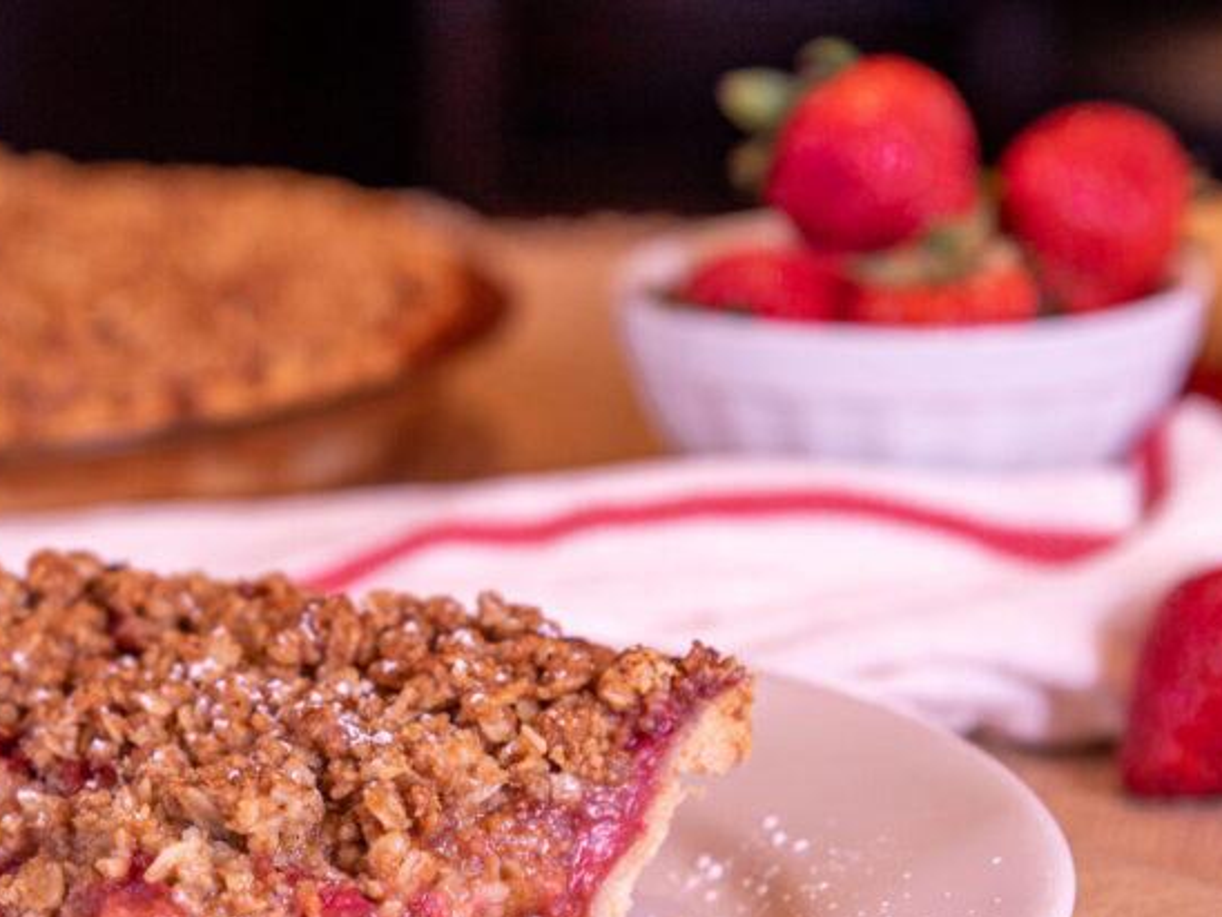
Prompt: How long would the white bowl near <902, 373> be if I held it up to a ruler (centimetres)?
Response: My estimate is 11.1 cm.

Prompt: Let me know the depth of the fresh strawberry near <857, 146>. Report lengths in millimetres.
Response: The depth is 703 mm.

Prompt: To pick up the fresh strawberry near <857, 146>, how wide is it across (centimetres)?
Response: That'd be about 4.0 cm.

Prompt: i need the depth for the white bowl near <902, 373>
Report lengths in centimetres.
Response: Maybe 71.3 cm.

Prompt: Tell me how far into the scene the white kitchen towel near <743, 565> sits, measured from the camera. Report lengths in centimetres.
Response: Close to 68.4 cm.

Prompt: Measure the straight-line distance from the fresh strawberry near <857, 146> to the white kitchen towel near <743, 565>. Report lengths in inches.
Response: Looks like 3.5 in.

